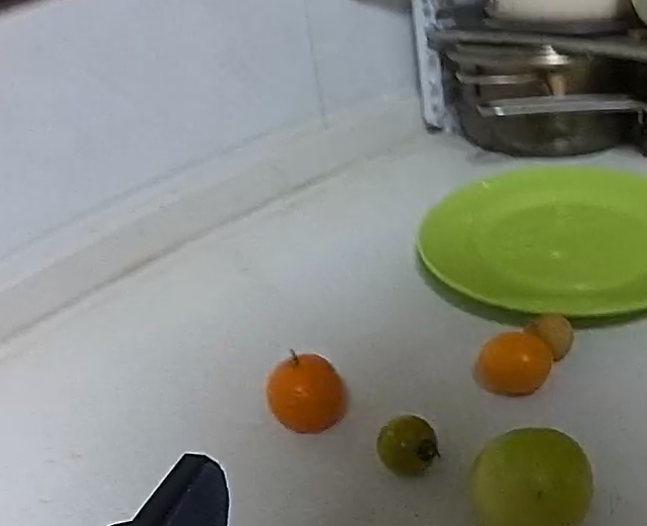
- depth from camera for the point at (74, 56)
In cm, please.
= 46.2
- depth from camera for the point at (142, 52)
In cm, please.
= 49.6
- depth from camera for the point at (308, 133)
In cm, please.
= 61.6
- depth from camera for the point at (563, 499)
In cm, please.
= 20.4
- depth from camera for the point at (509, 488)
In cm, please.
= 20.9
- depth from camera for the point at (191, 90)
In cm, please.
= 53.5
